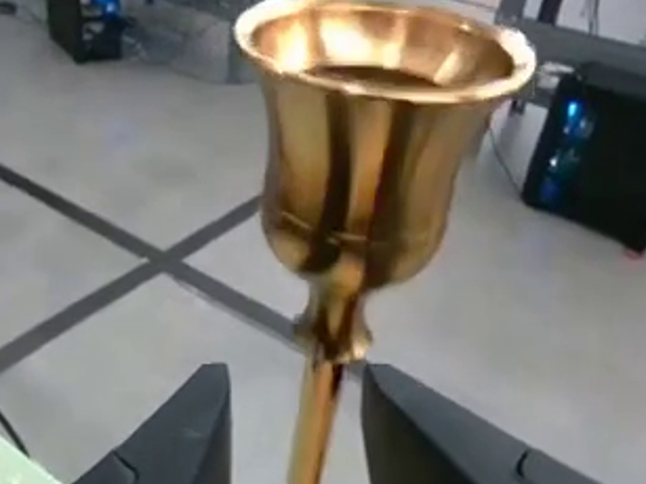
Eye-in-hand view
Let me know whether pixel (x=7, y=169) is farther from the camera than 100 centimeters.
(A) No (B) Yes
(B) Yes

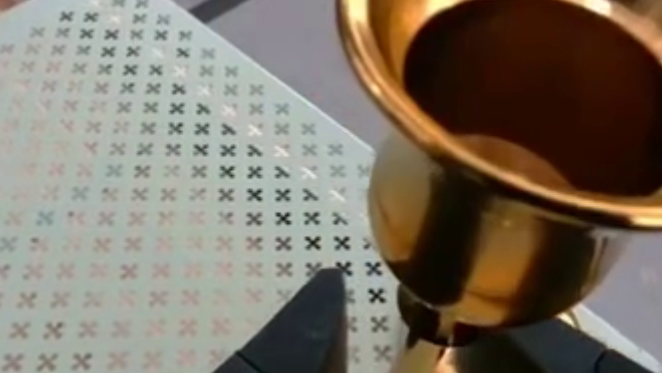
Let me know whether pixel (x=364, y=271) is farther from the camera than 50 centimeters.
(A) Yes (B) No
(B) No

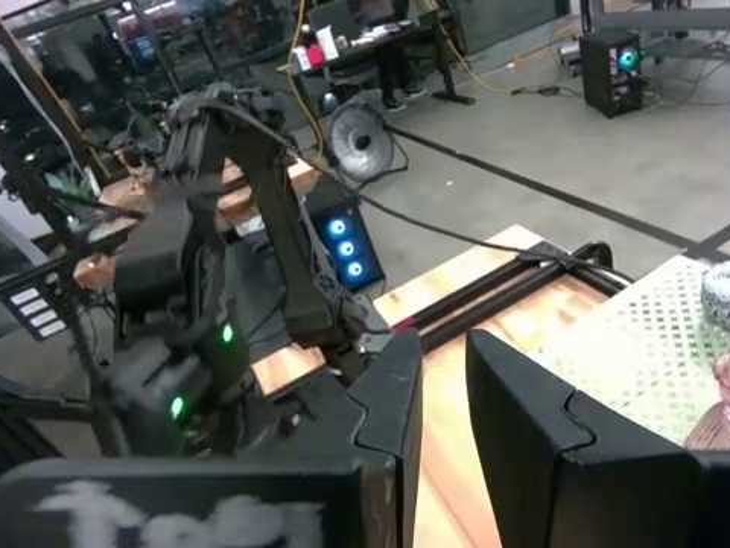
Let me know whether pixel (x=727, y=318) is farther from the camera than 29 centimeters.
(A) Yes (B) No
(A) Yes

